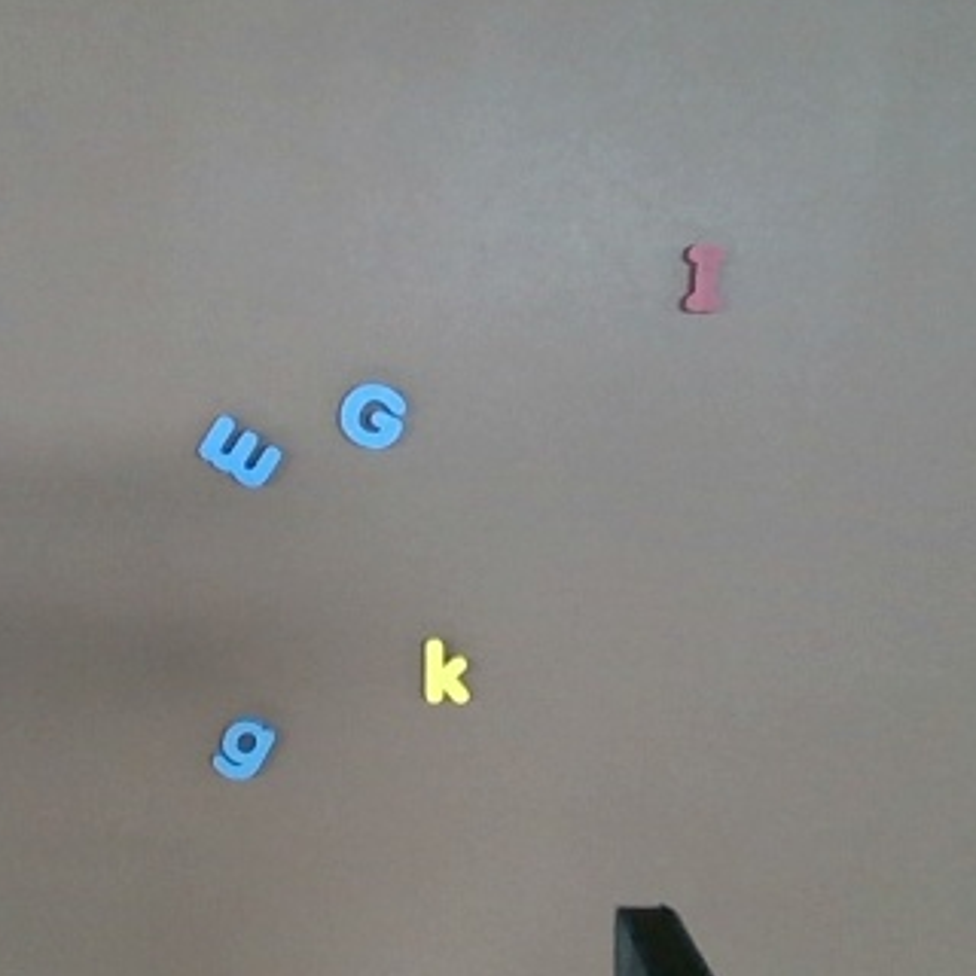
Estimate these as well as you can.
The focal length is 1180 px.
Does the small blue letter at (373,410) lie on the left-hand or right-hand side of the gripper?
right

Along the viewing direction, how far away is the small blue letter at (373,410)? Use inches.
22.7

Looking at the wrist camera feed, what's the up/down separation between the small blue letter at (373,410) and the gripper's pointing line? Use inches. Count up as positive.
2.1

